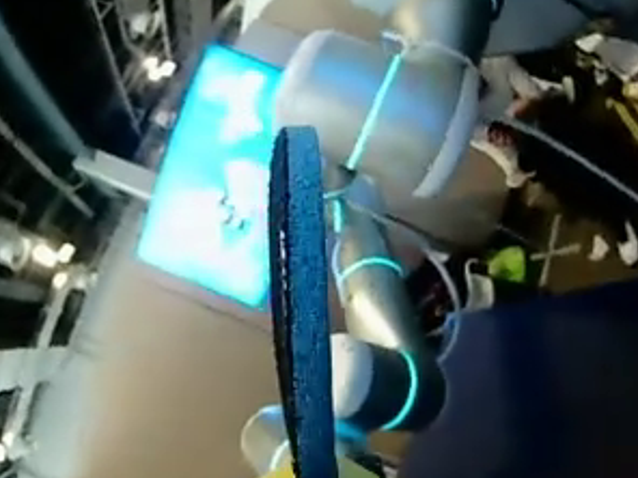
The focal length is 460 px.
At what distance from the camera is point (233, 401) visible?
2.327 metres

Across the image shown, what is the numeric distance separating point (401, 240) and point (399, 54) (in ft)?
6.650

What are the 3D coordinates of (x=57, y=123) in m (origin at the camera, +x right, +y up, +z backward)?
(-3.451, 1.605, -5.213)

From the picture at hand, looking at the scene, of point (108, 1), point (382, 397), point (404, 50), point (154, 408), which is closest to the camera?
point (404, 50)

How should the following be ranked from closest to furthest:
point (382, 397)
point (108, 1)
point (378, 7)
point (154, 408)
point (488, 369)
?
point (382, 397)
point (378, 7)
point (488, 369)
point (154, 408)
point (108, 1)

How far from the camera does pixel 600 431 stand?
1.631ft

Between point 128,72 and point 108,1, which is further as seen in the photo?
point 128,72

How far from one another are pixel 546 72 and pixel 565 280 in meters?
1.050

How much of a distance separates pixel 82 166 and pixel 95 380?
182.91 inches

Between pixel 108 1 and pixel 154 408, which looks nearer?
pixel 154 408

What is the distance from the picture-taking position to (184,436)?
228.8cm

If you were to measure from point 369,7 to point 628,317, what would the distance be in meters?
0.581

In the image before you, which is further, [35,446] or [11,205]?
[35,446]

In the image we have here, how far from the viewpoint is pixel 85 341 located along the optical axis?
6.418 m

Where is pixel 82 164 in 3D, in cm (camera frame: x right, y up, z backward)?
(-339.2, 113.8, -591.7)

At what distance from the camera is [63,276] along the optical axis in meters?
6.403

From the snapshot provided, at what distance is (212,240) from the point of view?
1.993 meters

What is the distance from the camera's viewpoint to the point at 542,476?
0.557m

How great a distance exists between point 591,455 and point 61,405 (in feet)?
25.004

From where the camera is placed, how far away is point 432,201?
2424 mm

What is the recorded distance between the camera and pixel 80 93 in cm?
558.9

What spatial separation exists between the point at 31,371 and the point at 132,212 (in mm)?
3128

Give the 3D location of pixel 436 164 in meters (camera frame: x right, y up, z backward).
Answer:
(0.104, 0.068, -0.395)
